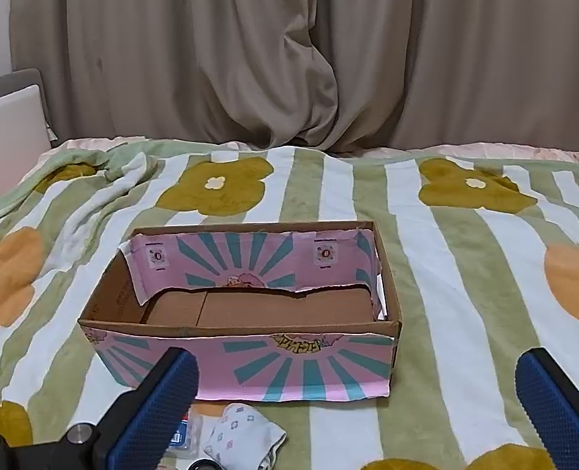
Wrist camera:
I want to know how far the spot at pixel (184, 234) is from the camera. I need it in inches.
About 18.3 inches.

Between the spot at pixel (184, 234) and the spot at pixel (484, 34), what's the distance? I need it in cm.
95.3 centimeters or so.

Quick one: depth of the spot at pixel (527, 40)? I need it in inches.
Roughly 31.4 inches from the viewpoint.

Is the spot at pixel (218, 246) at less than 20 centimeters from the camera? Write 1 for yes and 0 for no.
0

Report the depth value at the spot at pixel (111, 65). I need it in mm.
Roughly 1046 millimeters from the viewpoint.

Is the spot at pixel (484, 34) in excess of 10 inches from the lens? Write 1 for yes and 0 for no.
1

